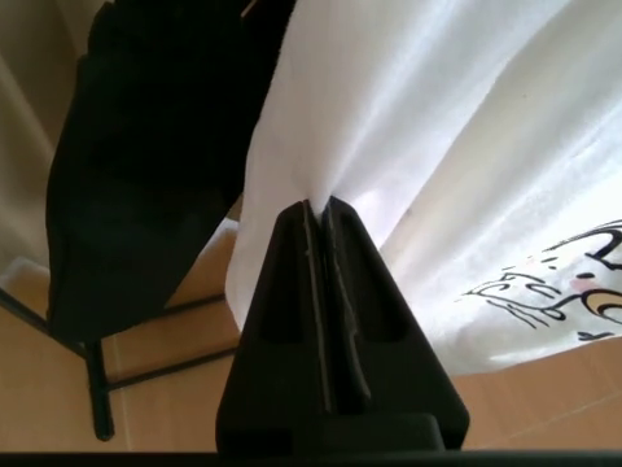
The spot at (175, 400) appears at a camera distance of 1144 mm.
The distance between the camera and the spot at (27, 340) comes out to 1124 mm.
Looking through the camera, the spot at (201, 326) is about 1234 mm away.
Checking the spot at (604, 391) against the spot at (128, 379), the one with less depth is the spot at (128, 379).
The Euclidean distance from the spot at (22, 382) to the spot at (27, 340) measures 115 mm.
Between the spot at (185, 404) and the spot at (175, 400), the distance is 32 mm.
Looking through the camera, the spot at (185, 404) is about 1140 mm away.
